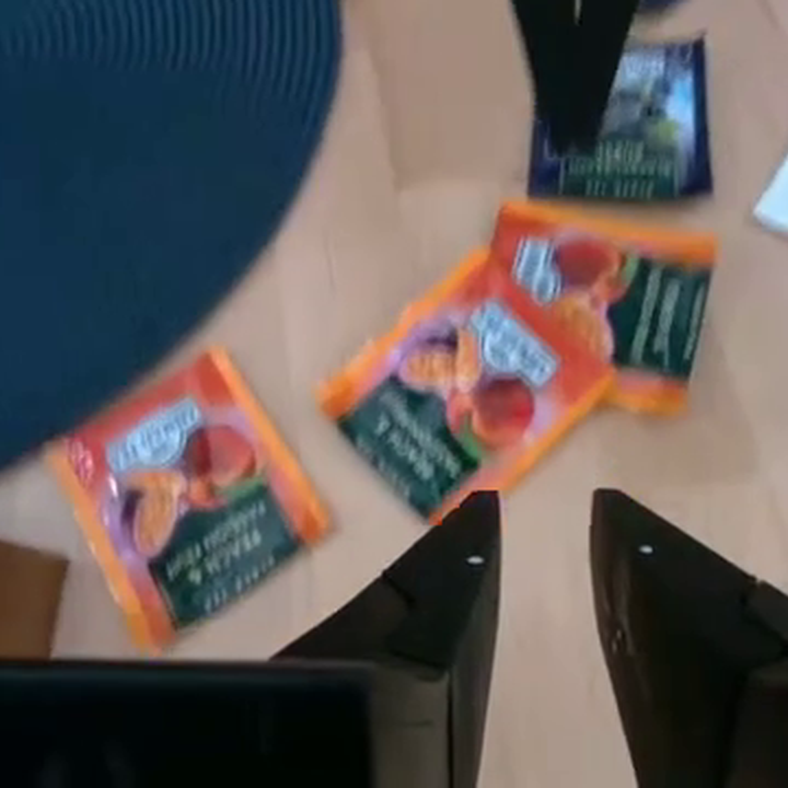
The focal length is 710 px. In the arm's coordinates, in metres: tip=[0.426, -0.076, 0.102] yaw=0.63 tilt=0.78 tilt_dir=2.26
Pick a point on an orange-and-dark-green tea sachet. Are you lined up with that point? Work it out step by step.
Orange-and-dark-green tea sachet: at (460, 395)
Where the gripper would land, going straight down: (540, 618)
Offset right in the picture ≈ -0.024 m
Offset up in the picture ≈ 0.069 m
Picture right, in the arm's axes = (cos(yaw), sin(yaw)) = (cos(0.63), sin(0.63)) = (0.808, 0.589)
Picture up, in the arm's axes = (-sin(yaw), cos(yaw)) = (-0.589, 0.808)
Move = offset right * picture right + offset up * picture up = -0.024 * (0.808, 0.589) + 0.069 * (-0.589, 0.808) = (-0.060, 0.042) m
Target = tip + move = (0.426, -0.076) + (-0.060, 0.042) = (0.366, -0.034) m
Distance to move = sqrt((-0.060)^2 + 0.042^2) = 0.073 m
Lined up (within 0.02 m)? 0.073 >= 0.02, so no
